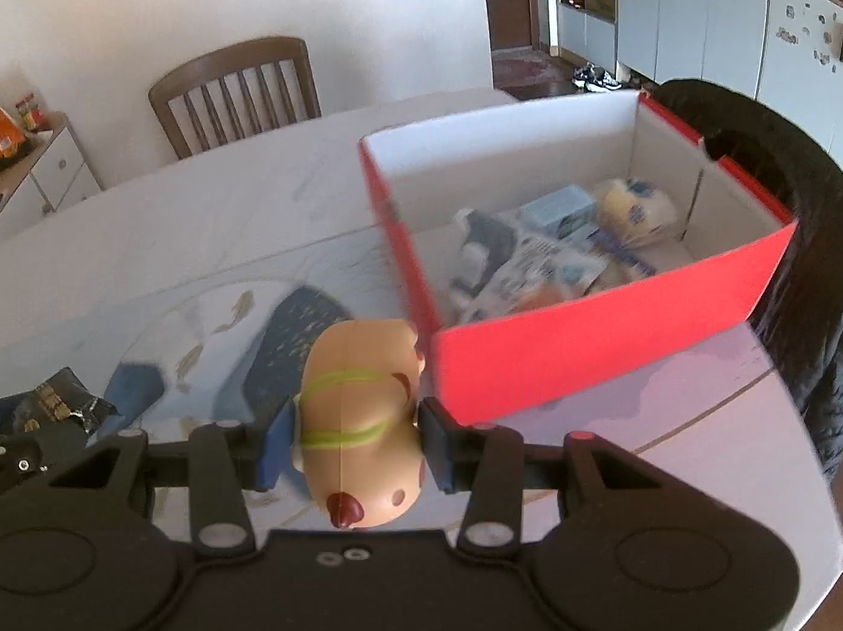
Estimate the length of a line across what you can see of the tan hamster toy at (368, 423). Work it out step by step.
Physical size ≈ 3.5 cm
Opposite edges: (300, 424), (414, 423)
Apparent size = √((414 - 300)² + (424 - 423)²) = 114 px
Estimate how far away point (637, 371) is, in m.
0.278
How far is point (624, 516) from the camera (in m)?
0.054
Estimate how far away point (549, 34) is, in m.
2.496
